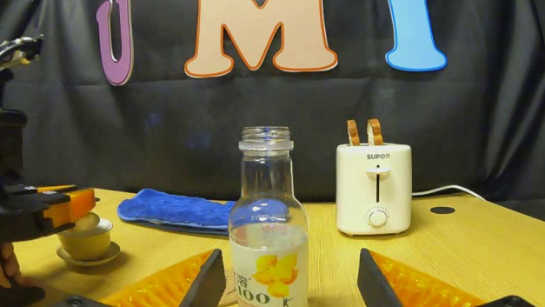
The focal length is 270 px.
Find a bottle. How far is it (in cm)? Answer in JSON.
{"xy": [267, 224], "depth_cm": 17.0}
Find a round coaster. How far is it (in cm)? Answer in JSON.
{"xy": [112, 248], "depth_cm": 25.0}
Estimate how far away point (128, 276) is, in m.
0.23
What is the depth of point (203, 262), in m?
0.12
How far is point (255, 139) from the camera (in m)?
0.19
